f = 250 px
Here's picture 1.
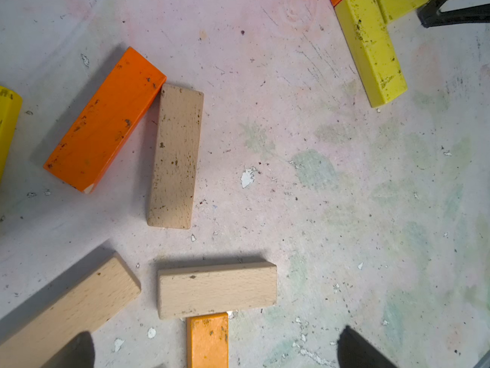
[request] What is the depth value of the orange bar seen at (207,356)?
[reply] 178mm
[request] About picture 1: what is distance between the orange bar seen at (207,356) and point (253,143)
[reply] 150mm
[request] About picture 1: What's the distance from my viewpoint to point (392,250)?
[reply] 263mm
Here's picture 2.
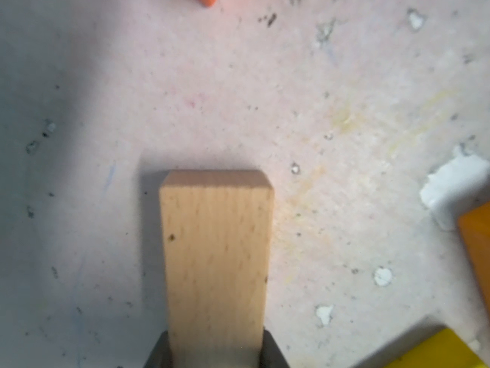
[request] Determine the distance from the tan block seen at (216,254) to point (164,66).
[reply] 48mm
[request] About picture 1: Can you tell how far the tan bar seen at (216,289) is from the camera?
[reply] 179mm
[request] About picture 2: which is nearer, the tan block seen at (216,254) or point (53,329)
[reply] The tan block seen at (216,254)
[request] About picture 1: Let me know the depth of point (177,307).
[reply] 168mm
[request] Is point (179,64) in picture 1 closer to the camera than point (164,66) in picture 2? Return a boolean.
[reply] False
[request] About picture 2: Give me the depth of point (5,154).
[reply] 69mm
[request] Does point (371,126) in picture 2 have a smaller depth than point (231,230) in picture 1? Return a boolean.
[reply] True
